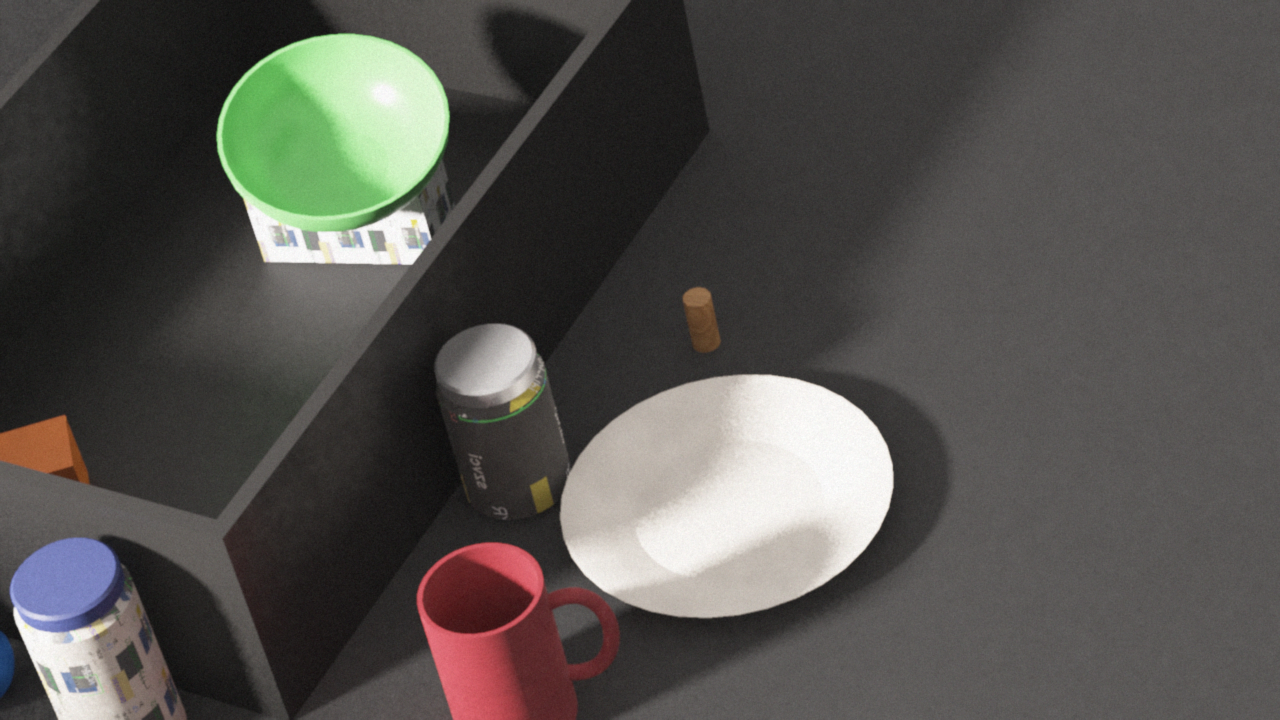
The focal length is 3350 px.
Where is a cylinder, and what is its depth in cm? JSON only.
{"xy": [701, 319], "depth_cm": 227.8}
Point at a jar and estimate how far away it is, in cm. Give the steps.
Position in the image: (501, 421)
Opposite edges: (475, 327), (529, 515)
Size in pixels = √((529 − 475)² + (515 − 327)²) = 196 px
Real size ≈ 13.0 cm
Distance = focal length × real size ÷ size in pixels = 3350 × 13.0 ÷ 196 = 222.2 cm
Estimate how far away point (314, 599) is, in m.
2.11
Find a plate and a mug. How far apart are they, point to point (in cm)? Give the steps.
Plate: at (726, 496), depth ≈ 218.9 cm
Mug: at (511, 654), depth ≈ 199.8 cm
Difference in the image plane ≈ 15.9 cm
Depth difference = 218.9 − 199.8 = 19.1 cm
Total distance = √(difference in the image plane² + depth difference²) = √(15.9² + 19.1²) = 24.9 cm
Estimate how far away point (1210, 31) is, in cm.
245.7
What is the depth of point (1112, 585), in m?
2.08
